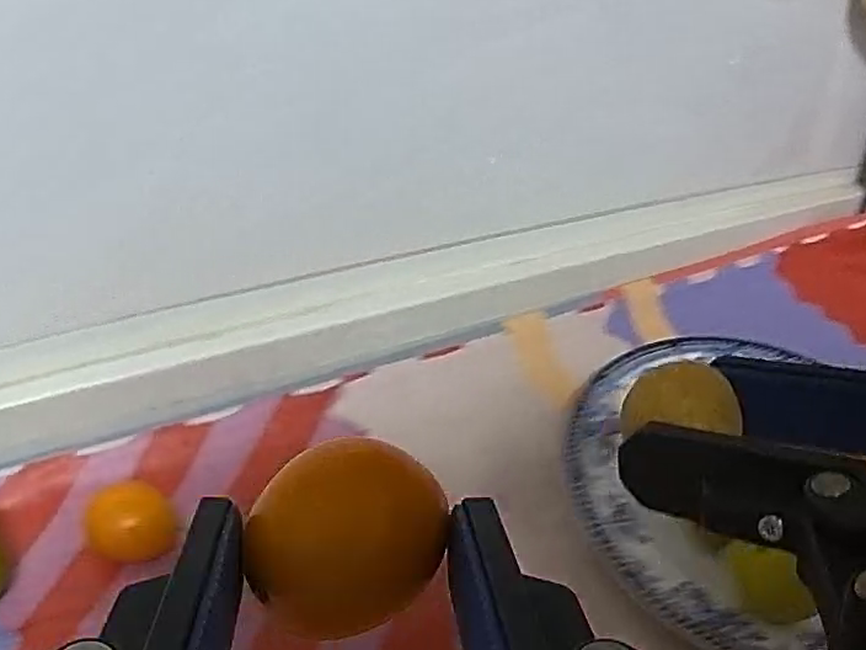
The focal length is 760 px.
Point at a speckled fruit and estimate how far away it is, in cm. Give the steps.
Location: (349, 526)
Endpoints: (271, 611), (419, 463)
Size in the image = sqrt((419 - 271)^2 + (611 - 463)^2) = 209 px
True size ≈ 3.1 cm
Distance from the camera = focal length * true size / size in the image = 760 * 3.1 / 209 = 11.3 cm
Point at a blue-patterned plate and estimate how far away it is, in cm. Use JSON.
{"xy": [657, 554], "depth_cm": 27.6}
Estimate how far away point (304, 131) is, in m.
0.303
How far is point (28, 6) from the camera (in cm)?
22.7
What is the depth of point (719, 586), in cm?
26.3
